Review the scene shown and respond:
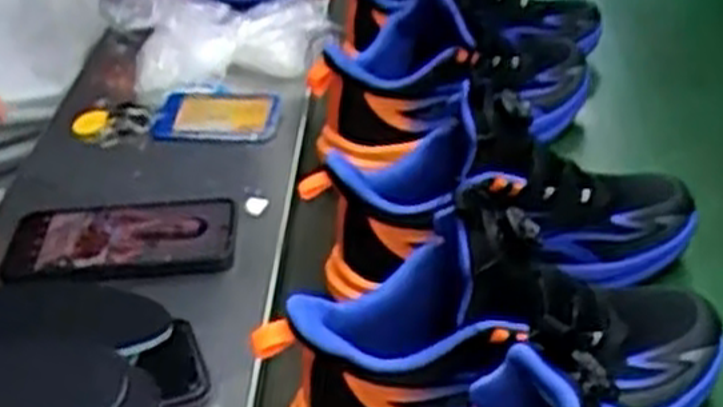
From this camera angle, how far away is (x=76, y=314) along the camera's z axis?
55.6cm

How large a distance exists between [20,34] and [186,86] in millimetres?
423

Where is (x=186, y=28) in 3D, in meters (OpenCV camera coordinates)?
(-0.182, -0.181, 1.051)

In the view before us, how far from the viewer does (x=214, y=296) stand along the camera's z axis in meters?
0.72

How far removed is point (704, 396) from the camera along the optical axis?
0.62 metres

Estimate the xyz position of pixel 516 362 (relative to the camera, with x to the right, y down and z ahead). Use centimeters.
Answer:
(6.9, 7.1, 44.9)

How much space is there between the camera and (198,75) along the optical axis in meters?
1.02

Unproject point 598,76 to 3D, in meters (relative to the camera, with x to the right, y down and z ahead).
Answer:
(0.251, -0.134, 1.061)

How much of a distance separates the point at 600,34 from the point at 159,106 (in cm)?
48.4

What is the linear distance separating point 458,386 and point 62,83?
2.692 feet

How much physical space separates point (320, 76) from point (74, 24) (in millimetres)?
564

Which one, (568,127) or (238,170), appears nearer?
(238,170)

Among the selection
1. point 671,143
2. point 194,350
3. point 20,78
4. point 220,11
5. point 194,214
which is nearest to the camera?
point 194,350

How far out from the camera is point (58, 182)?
1.21 m

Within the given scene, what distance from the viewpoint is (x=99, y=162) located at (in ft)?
3.85

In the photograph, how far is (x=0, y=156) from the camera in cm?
123.1

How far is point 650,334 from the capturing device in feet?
1.99

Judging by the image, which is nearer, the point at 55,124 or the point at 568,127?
the point at 568,127

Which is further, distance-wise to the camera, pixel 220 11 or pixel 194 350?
pixel 220 11

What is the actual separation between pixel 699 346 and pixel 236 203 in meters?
0.38

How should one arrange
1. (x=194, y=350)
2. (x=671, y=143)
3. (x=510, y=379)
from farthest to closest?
1. (x=671, y=143)
2. (x=194, y=350)
3. (x=510, y=379)

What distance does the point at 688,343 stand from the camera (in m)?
0.61
